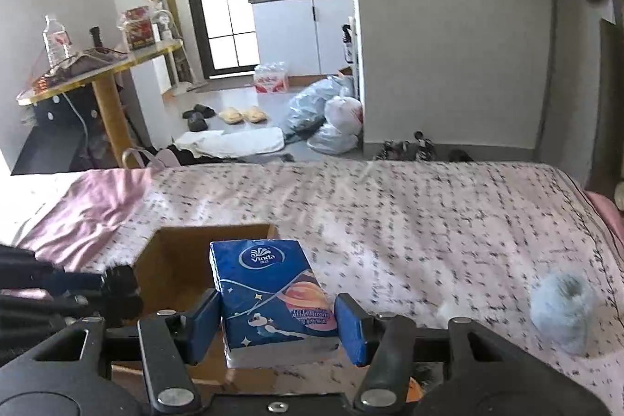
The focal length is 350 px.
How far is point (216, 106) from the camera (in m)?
2.570
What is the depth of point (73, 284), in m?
0.198
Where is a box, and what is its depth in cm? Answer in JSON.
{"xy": [171, 270], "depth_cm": 44.1}
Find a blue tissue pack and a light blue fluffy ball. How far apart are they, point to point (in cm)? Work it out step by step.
Blue tissue pack: at (277, 311), depth ≈ 13.1 cm
Light blue fluffy ball: at (562, 305), depth ≈ 27.5 cm
Offset across the image ≈ 31.9 cm
Depth offset = 27.5 − 13.1 = 14.4 cm
Total distance = √(offset across the image² + depth offset²) = √(31.9² + 14.4²) = 35.0 cm
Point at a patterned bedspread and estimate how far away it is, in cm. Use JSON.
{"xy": [410, 238], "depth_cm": 48.2}
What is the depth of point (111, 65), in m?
0.812
